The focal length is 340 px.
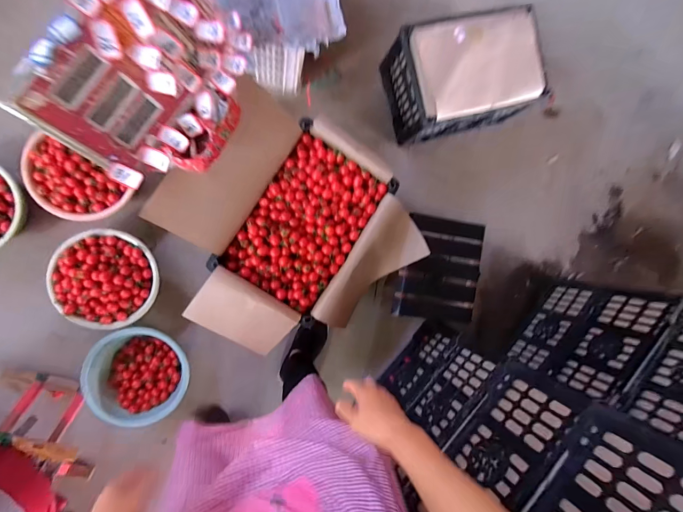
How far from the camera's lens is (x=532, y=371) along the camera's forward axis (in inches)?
28.78

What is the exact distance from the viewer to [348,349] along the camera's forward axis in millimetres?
1160

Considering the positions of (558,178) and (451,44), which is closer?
(451,44)

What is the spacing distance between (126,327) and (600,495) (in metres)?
1.042

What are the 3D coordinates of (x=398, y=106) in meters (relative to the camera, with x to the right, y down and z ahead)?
(0.175, -0.465, 1.062)

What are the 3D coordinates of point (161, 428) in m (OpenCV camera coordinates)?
(-0.543, 0.520, 1.045)

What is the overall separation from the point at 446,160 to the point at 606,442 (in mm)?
854

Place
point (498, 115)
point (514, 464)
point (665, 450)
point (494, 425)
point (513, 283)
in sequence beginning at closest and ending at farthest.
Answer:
1. point (665, 450)
2. point (514, 464)
3. point (494, 425)
4. point (498, 115)
5. point (513, 283)

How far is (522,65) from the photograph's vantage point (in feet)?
3.148

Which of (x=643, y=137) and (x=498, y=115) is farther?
(x=643, y=137)

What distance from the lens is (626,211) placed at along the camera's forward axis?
1279 millimetres

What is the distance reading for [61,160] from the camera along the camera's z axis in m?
0.831

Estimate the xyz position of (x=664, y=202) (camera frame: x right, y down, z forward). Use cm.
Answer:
(127.4, -21.3, 138.4)

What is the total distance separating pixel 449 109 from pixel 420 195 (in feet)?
0.920

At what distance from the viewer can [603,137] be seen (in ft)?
4.235

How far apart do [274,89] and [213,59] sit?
0.604 m

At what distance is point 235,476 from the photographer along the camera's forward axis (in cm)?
57.6

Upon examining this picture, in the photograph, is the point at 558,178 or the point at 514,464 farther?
the point at 558,178

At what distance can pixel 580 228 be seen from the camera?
125.3cm

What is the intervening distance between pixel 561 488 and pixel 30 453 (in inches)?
39.09

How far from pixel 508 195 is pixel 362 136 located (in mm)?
565

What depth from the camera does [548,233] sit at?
4.037ft

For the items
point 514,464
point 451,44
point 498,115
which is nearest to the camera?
point 514,464
